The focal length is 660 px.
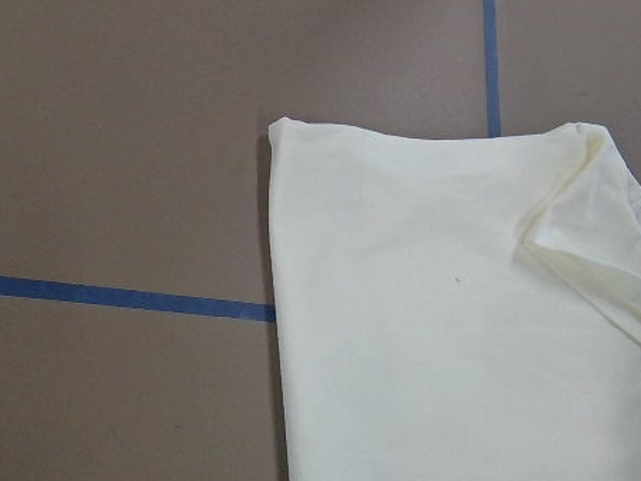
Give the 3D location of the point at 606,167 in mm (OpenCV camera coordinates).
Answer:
(191, -48, 456)

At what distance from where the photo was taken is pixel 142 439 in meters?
0.34

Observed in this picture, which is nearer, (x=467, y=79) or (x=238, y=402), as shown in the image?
(x=238, y=402)

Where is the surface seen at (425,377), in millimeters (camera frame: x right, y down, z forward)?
(61, 80, 389)

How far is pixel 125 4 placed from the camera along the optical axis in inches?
15.96

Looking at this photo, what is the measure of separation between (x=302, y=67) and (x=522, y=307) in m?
0.21

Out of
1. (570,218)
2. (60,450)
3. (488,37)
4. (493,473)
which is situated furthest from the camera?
(488,37)

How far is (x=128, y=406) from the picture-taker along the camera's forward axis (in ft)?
1.11

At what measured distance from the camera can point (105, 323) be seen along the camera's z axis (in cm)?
34.7

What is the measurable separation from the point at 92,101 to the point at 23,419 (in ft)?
0.60

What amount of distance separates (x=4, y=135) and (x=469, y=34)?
31.7cm

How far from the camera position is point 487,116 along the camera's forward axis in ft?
1.53

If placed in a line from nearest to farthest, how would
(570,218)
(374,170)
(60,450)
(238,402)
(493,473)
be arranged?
(60,450) < (238,402) < (493,473) < (374,170) < (570,218)

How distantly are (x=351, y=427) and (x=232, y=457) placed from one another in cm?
6.8

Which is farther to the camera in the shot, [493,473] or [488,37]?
[488,37]

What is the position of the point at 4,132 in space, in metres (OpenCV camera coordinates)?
(-0.176, -0.061, 0.360)

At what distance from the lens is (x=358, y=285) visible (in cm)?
39.3

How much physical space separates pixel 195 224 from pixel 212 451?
128mm

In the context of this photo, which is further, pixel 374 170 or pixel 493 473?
pixel 374 170

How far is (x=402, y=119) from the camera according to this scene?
1.457 feet

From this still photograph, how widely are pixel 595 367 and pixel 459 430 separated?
10.2cm

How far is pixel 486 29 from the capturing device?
487 millimetres

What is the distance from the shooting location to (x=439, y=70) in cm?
46.4
